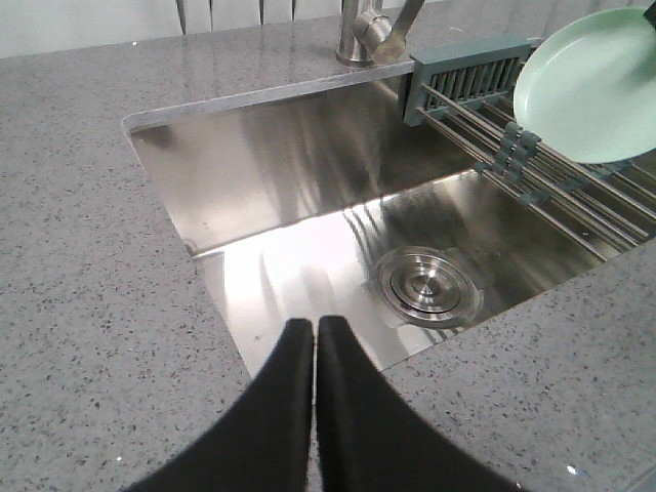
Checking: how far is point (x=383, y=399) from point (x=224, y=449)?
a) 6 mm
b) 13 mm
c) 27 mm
c)

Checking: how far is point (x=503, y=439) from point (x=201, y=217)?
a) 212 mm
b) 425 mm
b)

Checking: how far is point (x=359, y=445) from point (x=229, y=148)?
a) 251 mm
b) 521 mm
b)

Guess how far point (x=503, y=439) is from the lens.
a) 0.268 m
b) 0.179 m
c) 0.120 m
a)

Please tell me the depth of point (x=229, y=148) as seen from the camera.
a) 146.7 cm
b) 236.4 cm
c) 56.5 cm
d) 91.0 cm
c)

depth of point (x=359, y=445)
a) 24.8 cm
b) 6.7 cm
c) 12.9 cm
b)

